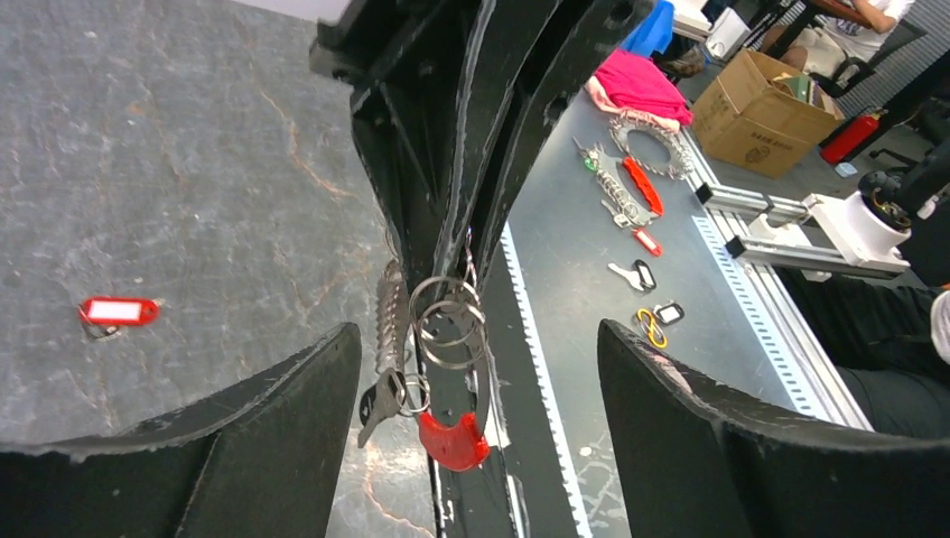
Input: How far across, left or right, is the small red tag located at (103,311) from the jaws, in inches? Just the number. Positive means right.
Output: -11.0
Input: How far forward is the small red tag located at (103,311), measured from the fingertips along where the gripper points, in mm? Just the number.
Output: 125
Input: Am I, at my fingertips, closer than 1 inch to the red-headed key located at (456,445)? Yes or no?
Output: No.
